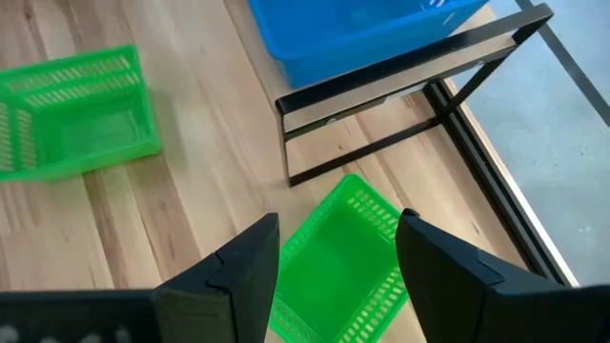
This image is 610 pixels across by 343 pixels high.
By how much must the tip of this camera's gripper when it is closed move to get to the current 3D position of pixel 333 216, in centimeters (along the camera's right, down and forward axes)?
(1.3, 3.0, 23.4)

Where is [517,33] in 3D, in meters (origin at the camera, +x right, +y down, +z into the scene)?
(0.155, -0.105, 0.232)

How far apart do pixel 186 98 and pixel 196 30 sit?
99 mm

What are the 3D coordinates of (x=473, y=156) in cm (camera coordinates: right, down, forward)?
(19.1, -1.9, 36.3)

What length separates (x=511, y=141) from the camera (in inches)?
53.90

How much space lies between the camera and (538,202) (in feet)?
4.259

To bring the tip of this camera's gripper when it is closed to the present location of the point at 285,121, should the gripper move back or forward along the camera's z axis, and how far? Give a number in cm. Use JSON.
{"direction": "forward", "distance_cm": 7.9}

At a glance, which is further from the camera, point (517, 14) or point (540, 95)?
point (540, 95)

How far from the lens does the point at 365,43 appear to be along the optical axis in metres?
0.176

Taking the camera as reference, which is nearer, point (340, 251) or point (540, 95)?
point (340, 251)

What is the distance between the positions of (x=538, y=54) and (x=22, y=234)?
1.970 m

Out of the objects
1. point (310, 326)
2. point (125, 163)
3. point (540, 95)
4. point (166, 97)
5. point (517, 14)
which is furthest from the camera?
point (540, 95)

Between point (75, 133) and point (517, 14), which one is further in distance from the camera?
point (75, 133)

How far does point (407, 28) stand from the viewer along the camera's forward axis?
17.9 cm

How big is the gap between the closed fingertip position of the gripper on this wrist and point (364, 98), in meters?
0.132

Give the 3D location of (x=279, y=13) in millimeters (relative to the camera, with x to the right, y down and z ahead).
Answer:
(-26, -128, 248)

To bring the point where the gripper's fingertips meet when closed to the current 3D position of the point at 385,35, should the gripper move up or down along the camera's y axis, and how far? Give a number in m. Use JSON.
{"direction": "up", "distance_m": 0.097}

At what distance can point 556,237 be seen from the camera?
49.64 inches

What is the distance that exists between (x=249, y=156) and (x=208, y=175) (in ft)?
0.166

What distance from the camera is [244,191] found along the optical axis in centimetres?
34.7

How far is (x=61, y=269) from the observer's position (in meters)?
0.310

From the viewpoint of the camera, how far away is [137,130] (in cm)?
35.7

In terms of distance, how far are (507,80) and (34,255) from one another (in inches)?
68.88

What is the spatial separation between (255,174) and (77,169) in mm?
181

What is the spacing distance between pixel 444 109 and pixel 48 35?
0.497 meters

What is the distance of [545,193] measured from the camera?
1312mm

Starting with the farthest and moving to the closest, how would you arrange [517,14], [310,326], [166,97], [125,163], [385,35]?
[166,97]
[125,163]
[310,326]
[517,14]
[385,35]
